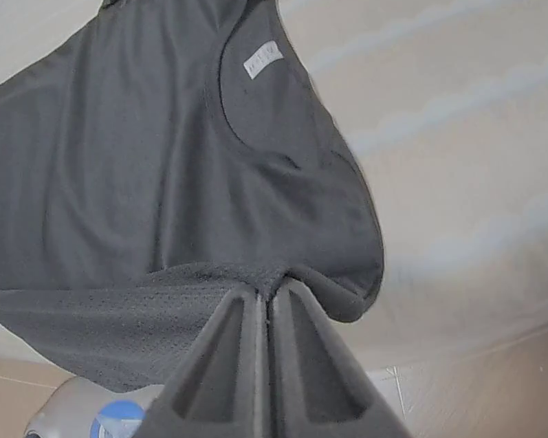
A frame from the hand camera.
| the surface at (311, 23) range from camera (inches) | 10.2 |
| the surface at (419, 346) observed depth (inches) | 8.3 |
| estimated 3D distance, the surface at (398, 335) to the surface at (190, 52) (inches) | 10.9 |
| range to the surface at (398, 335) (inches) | 8.0 |
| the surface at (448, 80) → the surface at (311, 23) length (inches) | 4.9 |
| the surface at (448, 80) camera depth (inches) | 7.9 |
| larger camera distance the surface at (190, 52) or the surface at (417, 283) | surface at (190, 52) |
